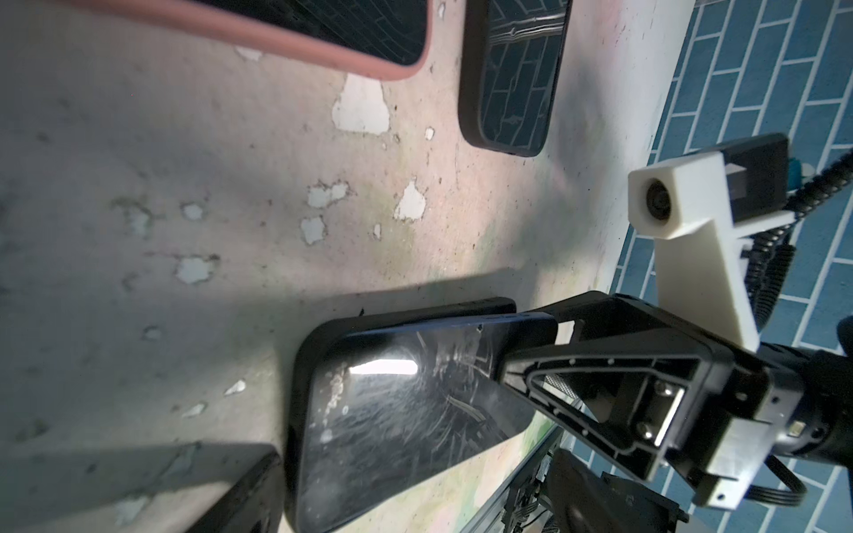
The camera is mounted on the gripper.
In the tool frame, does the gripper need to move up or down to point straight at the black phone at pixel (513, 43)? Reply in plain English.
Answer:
It's up.
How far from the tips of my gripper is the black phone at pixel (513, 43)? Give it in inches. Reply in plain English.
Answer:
Around 6.1 inches, I'd say.
